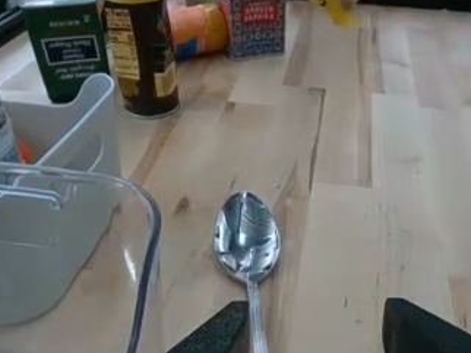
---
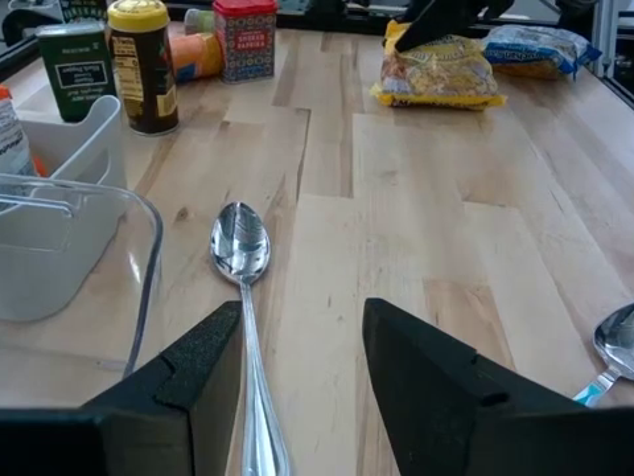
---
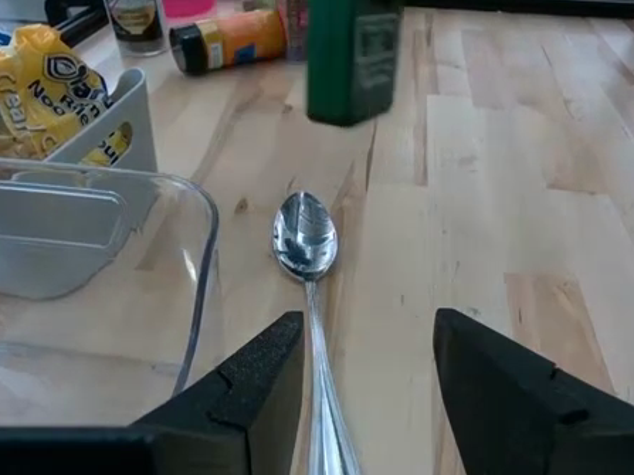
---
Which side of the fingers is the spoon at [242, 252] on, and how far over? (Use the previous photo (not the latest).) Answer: left 1.0 inches
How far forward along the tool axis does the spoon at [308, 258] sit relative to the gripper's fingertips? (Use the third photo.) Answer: 5.9 inches
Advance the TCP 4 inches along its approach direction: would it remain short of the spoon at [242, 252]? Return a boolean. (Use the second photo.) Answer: true
